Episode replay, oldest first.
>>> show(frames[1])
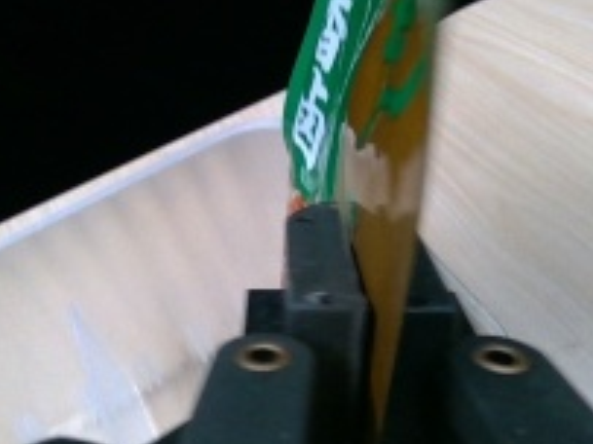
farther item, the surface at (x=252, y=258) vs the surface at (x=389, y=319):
the surface at (x=252, y=258)
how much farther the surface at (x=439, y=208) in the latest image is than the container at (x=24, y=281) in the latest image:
84 millimeters
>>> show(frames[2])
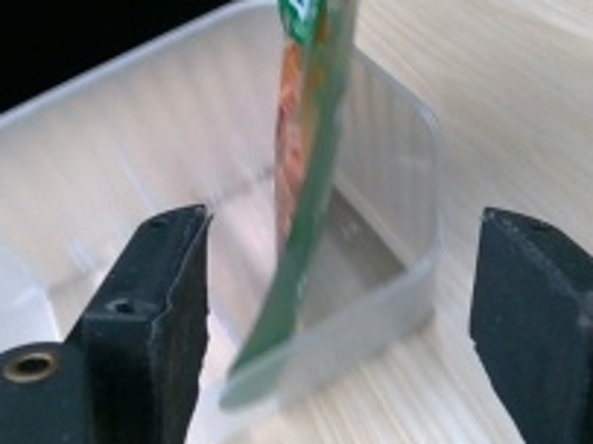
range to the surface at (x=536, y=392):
85 millimeters
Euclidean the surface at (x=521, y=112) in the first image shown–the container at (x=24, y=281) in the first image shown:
253 millimeters
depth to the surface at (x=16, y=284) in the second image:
301 millimeters
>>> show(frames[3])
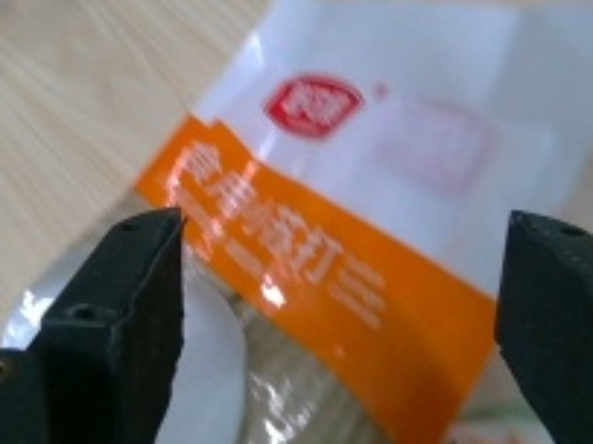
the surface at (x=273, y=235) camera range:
184 millimeters
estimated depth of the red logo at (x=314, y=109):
202 millimeters
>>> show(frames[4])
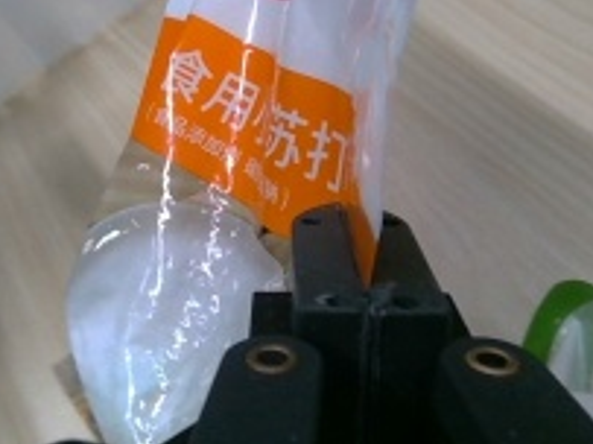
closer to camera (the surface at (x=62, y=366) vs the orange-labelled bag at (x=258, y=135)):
the orange-labelled bag at (x=258, y=135)
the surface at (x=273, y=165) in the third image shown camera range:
200 millimeters
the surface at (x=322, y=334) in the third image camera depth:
161 millimeters
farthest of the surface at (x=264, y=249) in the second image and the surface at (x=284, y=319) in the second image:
the surface at (x=264, y=249) in the second image
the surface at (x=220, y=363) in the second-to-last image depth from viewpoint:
166 millimeters
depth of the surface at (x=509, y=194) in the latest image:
220 millimeters
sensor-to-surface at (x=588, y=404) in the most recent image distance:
136 millimeters
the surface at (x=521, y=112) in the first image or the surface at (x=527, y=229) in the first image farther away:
the surface at (x=521, y=112) in the first image
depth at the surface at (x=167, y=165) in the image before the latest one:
207 millimeters
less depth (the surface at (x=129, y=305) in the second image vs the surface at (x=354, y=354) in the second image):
the surface at (x=129, y=305) in the second image
